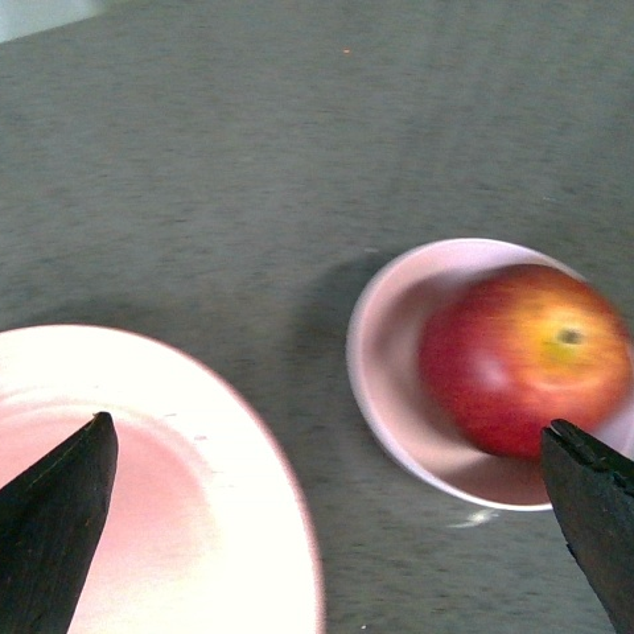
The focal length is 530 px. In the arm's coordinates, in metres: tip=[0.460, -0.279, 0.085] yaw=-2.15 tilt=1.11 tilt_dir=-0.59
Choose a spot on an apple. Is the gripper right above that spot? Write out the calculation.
Apple: pixel (530, 349)
Going straight down, the gripper lands at: (285, 555)
Gap right in the image ~ 0.090 m
Gap up in the image ~ 0.064 m
Image right, in the arm's axes = (cos(yaw), sin(yaw)) = (cos(-2.15), sin(-2.15)) = (-0.547, -0.837)
Image up, in the arm's axes = (-sin(yaw), cos(yaw)) = (0.837, -0.547)
Move = gap right * image right + gap up * image up = 0.090 * (-0.547, -0.837) + 0.064 * (0.837, -0.547) = (0.004, -0.110) m
New position = tip + move = (0.460, -0.279) + (0.004, -0.110) = (0.464, -0.389) m
Length of the move = sqrt(0.004**2 + (-0.110)**2) = 0.110 m
Lined up (within 0.02 m)? 0.110 >= 0.02, so no
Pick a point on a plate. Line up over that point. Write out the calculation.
Plate: pixel (206, 548)
Going straight down, the gripper lands at: (285, 555)
Gap right in the image ~ -0.033 m
Gap up in the image ~ 0.005 m
Image right, in the arm's axes = (cos(yaw), sin(yaw)) = (cos(-2.15), sin(-2.15)) = (-0.547, -0.837)
Image up, in the arm's axes = (-sin(yaw), cos(yaw)) = (0.837, -0.547)
Move = gap right * image right + gap up * image up = -0.033 * (-0.547, -0.837) + 0.005 * (0.837, -0.547) = (0.022, 0.025) m
New position = tip + move = (0.460, -0.279) + (0.022, 0.025) = (0.482, -0.254) m
Length of the move = sqrt(0.022**2 + 0.025**2) = 0.033 m
Already lined up (within 0.02 m)? 0.033 >= 0.02, so no
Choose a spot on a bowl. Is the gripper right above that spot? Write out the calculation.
Bowl: pixel (406, 291)
Going straight down, the gripper lands at: (285, 555)
Gap right in the image ~ 0.057 m
Gap up in the image ~ 0.114 m
Image right, in the arm's axes = (cos(yaw), sin(yaw)) = (cos(-2.15), sin(-2.15)) = (-0.547, -0.837)
Image up, in the arm's axes = (-sin(yaw), cos(yaw)) = (0.837, -0.547)
Move = gap right * image right + gap up * image up = 0.057 * (-0.547, -0.837) + 0.114 * (0.837, -0.547) = (0.064, -0.110) m
New position = tip + move = (0.460, -0.279) + (0.064, -0.110) = (0.524, -0.389) m
Length of the move = sqrt(0.064**2 + (-0.110)**2) = 0.127 m
Lined up (within 0.02 m)? 0.127 >= 0.02, so no
